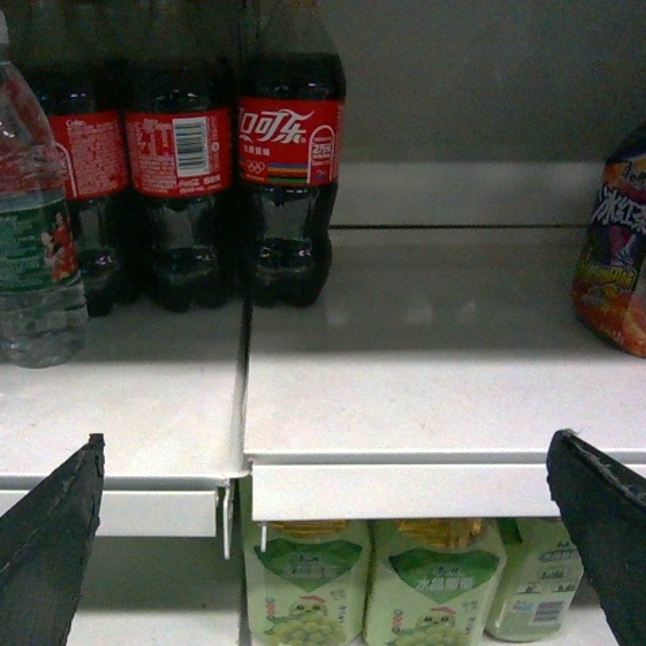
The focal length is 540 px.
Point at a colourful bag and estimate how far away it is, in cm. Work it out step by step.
Position in the image: (637, 257)
Opposite edges: (631, 133), (631, 354)
Span in pixels = 354 − 133 = 221 px
Actual span ≈ 15.6 cm
Distance = focal length × actual span ÷ span in pixels = 540 × 15.6 ÷ 221 = 38.1 cm
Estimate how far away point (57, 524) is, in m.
0.08
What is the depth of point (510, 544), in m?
0.42
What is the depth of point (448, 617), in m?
0.42
